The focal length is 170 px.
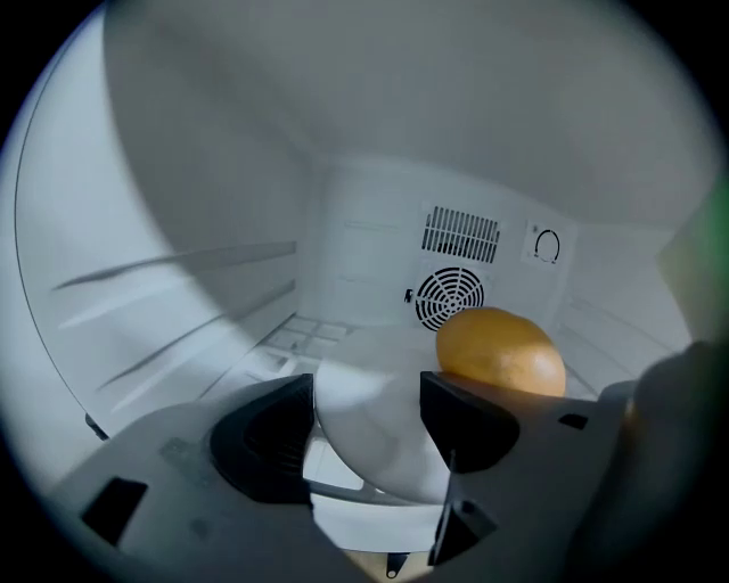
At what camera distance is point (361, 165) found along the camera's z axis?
0.152m

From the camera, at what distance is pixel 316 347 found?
144 millimetres

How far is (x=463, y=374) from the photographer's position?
0.096 m

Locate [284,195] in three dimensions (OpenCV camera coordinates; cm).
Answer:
(-6.9, -7.9, 12.4)

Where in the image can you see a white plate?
(370, 438)

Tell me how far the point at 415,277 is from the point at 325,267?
0.099 metres

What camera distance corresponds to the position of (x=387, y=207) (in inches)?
6.47

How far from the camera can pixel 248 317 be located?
0.110 meters

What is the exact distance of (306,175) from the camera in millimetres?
145

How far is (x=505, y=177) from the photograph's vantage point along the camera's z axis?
127 mm

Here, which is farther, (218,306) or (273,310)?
(273,310)

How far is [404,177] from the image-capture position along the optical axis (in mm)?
153

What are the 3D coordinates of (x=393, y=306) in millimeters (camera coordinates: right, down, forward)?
(30, 19, 192)

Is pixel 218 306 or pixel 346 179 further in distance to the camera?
pixel 346 179

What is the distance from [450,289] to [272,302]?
0.179 m

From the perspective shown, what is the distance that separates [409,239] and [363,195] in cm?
6.6

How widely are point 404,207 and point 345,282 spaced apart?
0.334ft

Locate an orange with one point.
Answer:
[501, 352]
